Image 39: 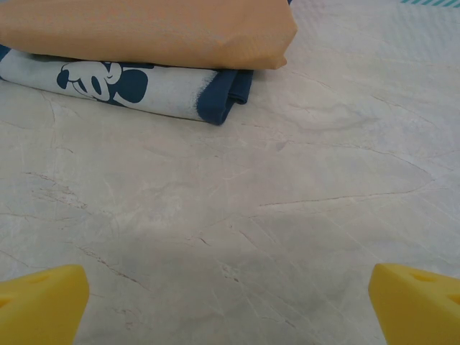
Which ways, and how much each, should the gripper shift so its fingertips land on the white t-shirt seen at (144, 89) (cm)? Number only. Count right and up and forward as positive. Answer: [-5.9, 3.8, 14.0]
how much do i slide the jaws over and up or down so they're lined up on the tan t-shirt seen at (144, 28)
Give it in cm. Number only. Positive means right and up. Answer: [-5.6, 7.7]
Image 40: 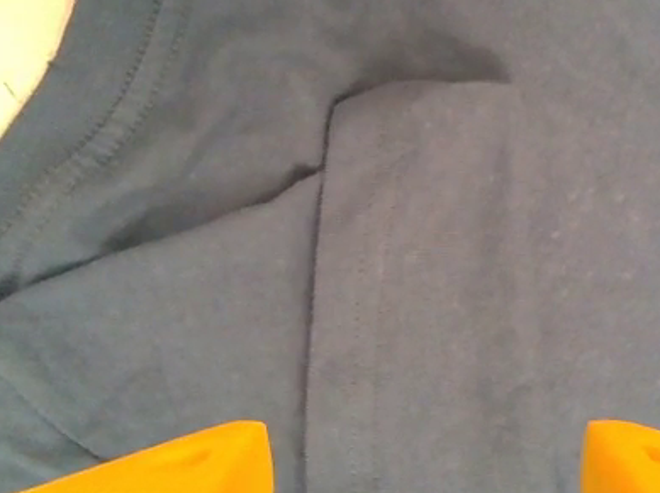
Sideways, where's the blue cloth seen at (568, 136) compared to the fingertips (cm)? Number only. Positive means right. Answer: 4.5
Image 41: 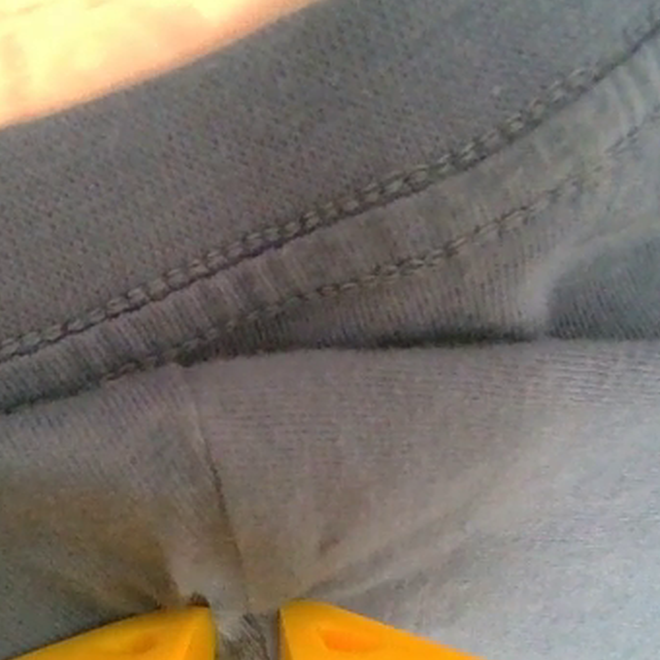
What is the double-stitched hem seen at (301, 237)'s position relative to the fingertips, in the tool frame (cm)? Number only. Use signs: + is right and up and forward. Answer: [0.7, 4.8, 0.8]
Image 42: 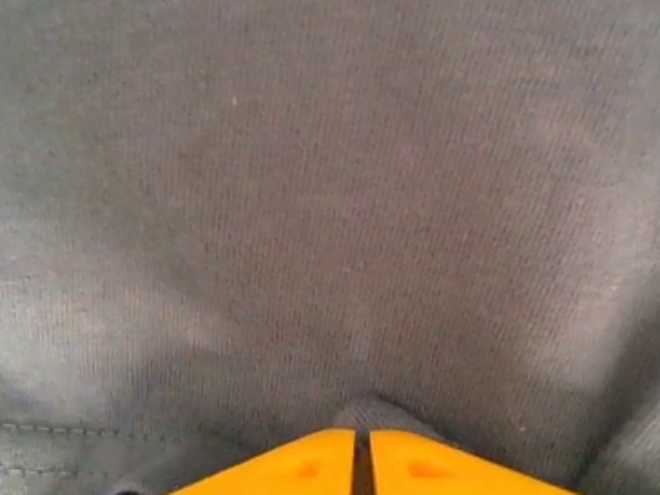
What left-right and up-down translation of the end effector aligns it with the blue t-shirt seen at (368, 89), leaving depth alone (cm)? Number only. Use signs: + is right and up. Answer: [0.1, 4.6]
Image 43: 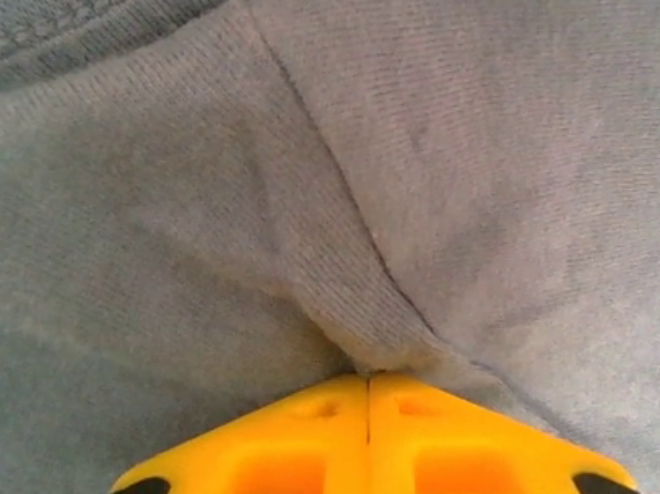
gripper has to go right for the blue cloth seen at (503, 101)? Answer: yes
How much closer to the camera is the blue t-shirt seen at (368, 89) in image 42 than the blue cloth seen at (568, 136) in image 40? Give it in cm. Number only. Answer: 11.5
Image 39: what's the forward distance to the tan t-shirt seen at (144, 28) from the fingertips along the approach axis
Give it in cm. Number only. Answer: 14.6
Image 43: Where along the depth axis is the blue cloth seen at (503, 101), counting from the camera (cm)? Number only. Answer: 7.6
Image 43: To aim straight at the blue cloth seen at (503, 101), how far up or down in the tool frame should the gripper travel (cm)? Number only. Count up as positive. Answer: 4.6
